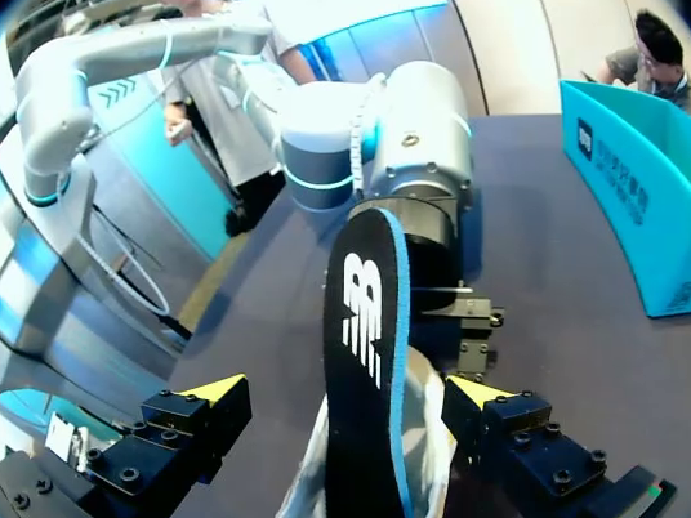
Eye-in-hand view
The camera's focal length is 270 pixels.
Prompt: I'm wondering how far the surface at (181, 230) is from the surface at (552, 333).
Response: 256.0 cm

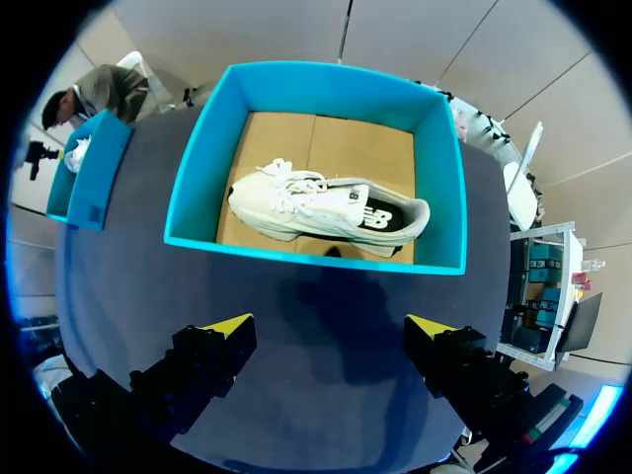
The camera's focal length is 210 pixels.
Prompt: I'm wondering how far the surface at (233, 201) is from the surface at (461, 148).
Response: 51.3 cm

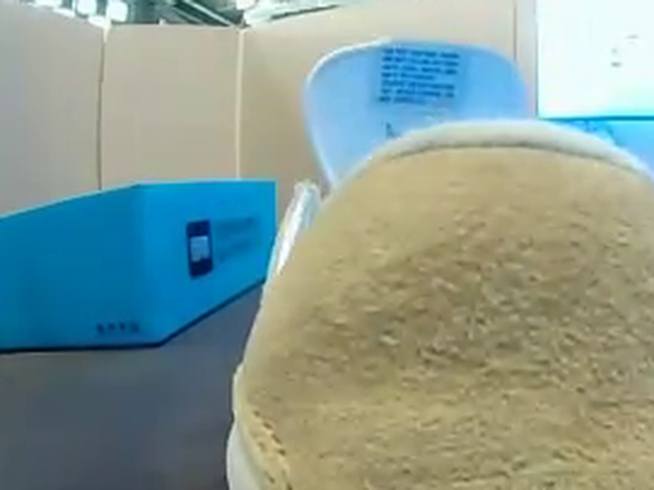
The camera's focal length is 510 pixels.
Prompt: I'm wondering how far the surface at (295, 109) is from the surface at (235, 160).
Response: 46.9 cm

